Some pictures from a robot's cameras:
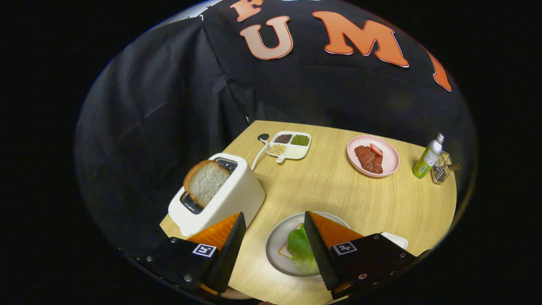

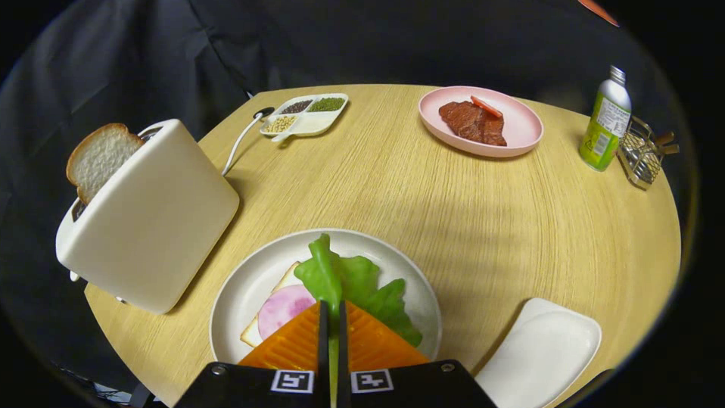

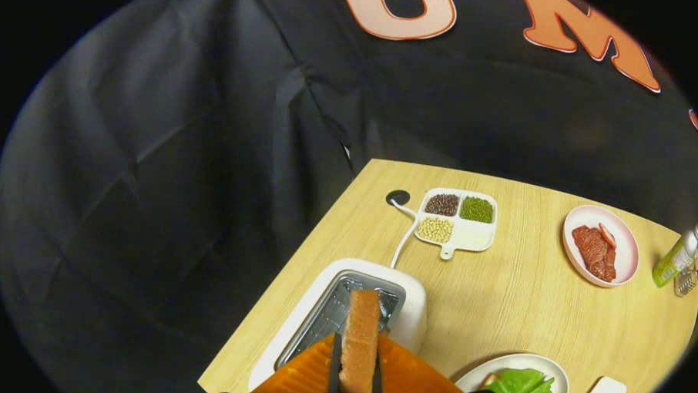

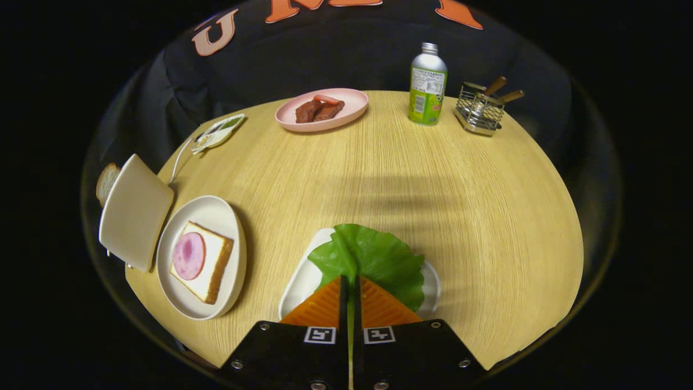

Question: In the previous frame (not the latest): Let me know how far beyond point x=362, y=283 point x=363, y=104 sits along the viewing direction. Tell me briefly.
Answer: About 23.1 inches.

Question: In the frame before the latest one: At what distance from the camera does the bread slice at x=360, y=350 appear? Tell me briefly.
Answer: About 3.8 inches from the camera.

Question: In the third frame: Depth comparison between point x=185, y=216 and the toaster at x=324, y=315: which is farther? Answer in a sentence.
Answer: Point x=185, y=216 is deeper.

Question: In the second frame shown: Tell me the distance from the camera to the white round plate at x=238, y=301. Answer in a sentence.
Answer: It's 7.9 inches away.

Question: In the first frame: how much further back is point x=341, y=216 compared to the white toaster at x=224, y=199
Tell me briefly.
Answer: Something like 2.8 inches.

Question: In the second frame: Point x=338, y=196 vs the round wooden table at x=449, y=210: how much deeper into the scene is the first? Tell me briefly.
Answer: Close to 1.6 inches.

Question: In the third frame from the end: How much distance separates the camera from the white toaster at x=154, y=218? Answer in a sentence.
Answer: The depth is 7.0 inches.

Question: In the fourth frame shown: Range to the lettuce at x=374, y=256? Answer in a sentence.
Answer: It's roughly 6.0 inches from the lens.

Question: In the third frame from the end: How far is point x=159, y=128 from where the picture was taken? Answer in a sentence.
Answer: Its depth is about 7.5 inches.

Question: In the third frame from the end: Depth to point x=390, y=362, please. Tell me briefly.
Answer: About 3.2 inches.

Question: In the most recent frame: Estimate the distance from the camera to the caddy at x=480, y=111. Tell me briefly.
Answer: 9.5 inches.

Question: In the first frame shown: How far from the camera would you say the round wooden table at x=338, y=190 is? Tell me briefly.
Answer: Estimated at 14.0 inches.

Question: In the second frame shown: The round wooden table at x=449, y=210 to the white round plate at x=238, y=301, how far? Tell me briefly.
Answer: Just about 9.5 inches.

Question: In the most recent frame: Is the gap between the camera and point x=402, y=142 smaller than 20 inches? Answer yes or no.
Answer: Yes.

